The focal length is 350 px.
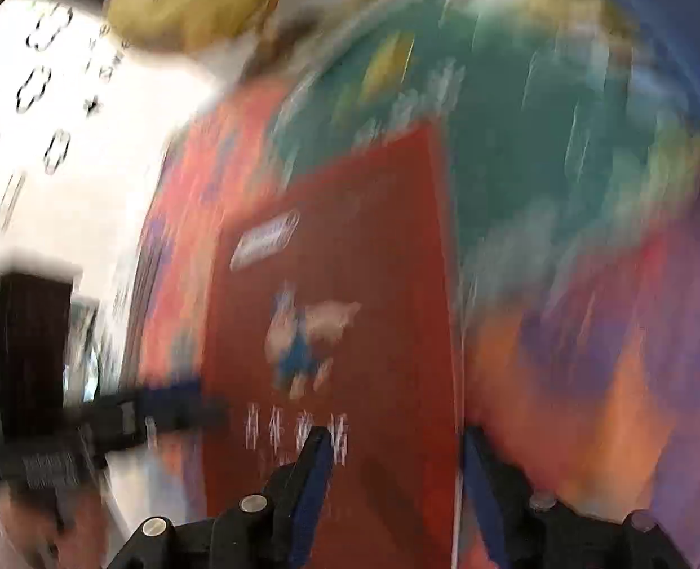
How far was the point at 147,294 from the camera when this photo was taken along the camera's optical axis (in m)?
0.36

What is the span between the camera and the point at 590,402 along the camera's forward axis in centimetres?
8.1

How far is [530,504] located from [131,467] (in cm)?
42.7

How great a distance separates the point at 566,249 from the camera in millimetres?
98

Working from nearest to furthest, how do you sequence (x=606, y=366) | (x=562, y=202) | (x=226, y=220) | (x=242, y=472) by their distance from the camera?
(x=606, y=366) < (x=562, y=202) < (x=242, y=472) < (x=226, y=220)

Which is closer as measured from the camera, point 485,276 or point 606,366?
point 606,366

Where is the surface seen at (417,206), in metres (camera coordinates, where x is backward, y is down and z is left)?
(-0.131, -0.031, -0.026)

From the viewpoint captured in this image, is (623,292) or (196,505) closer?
(623,292)

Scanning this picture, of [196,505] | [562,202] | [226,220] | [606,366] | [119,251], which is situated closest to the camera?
[606,366]

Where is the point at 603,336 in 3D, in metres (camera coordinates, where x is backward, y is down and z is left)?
(-0.084, 0.013, -0.077)

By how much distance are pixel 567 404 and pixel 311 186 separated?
15.4 centimetres

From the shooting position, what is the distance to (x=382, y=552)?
10.1 centimetres

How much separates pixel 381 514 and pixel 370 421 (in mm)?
36

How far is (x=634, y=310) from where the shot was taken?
7.9cm

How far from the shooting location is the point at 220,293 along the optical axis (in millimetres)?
211

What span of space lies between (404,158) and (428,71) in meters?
0.07

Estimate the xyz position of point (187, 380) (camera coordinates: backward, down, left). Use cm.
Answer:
(-20.6, 5.9, 10.9)

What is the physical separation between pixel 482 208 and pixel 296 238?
9.0cm

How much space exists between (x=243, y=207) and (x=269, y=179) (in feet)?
0.10

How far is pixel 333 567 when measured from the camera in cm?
11.3

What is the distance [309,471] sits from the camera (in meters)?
0.08

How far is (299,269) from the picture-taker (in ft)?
0.54

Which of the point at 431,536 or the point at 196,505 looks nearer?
the point at 431,536
